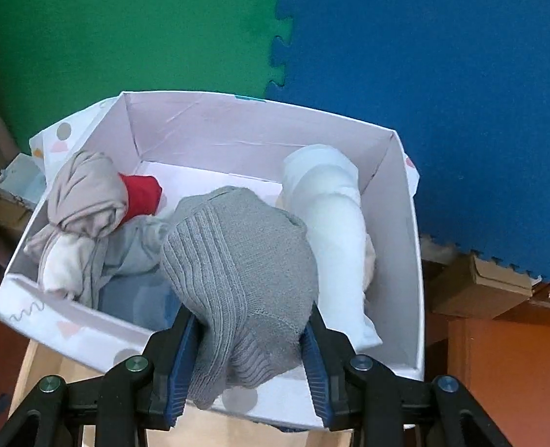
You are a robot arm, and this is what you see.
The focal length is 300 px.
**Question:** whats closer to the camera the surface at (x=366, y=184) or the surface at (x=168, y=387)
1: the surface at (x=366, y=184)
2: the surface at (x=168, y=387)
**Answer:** 2: the surface at (x=168, y=387)

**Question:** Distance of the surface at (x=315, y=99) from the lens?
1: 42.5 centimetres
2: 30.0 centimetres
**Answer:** 1: 42.5 centimetres

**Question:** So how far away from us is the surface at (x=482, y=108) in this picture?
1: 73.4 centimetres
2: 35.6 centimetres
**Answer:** 2: 35.6 centimetres

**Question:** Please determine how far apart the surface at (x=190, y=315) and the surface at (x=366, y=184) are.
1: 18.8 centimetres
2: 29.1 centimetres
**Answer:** 2: 29.1 centimetres

